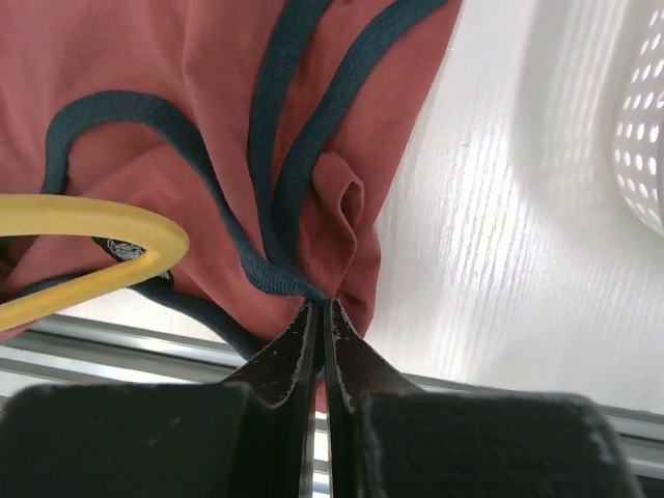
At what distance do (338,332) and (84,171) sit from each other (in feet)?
0.594

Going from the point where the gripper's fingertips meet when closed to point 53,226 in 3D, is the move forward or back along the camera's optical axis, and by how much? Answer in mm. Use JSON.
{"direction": "back", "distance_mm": 52}

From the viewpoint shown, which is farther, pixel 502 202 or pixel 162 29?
pixel 502 202

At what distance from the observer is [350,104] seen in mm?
198

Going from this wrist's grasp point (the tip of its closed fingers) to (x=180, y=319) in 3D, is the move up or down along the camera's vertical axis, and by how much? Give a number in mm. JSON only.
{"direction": "down", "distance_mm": 21}

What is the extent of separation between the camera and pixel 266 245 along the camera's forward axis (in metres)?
0.176

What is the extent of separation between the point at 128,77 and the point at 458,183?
0.554ft

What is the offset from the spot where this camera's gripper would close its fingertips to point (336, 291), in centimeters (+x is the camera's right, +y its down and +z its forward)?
(0.6, -0.1, 5.3)

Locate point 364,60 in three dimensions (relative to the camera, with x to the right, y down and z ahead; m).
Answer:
(0.015, -0.090, 0.190)

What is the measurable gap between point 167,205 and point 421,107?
5.25 inches

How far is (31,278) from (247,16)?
0.181 metres

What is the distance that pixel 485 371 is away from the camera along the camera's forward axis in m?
0.230

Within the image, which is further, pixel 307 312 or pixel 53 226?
pixel 307 312

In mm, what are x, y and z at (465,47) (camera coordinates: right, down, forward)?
(64, -99, 195)

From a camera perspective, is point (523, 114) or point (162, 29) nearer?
point (162, 29)

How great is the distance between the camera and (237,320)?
194 mm

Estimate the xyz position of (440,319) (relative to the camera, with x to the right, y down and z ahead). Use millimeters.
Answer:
(60, 37, 227)

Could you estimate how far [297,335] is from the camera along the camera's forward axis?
0.348 feet

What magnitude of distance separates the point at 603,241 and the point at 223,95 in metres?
0.197

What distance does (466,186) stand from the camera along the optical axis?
8.22 inches

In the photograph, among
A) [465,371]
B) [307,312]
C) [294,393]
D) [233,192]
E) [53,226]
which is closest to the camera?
[294,393]

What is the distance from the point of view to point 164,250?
0.416 feet

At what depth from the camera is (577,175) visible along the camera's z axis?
0.200m

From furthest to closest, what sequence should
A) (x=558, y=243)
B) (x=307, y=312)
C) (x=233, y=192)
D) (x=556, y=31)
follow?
(x=558, y=243), (x=556, y=31), (x=233, y=192), (x=307, y=312)

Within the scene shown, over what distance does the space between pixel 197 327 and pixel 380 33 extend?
19.2cm

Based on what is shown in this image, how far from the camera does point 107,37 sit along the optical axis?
18.5 centimetres

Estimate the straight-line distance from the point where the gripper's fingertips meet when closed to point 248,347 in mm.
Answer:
59
